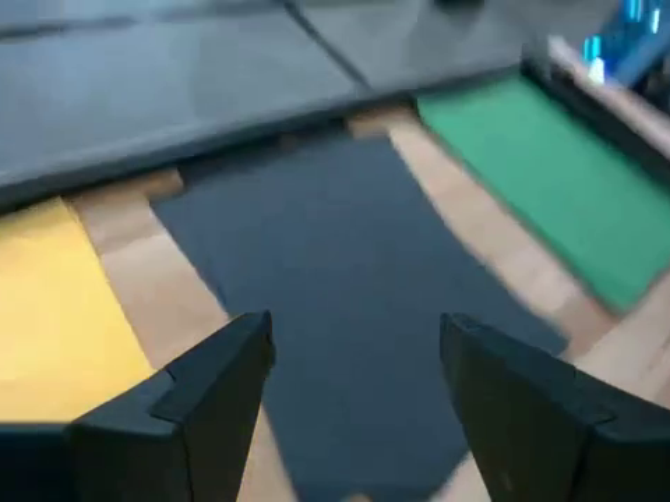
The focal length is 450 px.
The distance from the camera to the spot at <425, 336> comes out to 37.1 cm.
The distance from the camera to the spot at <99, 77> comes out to 161.5 cm.
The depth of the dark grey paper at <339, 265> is 38.6 cm.
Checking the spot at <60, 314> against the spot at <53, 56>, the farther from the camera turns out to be the spot at <53, 56>.
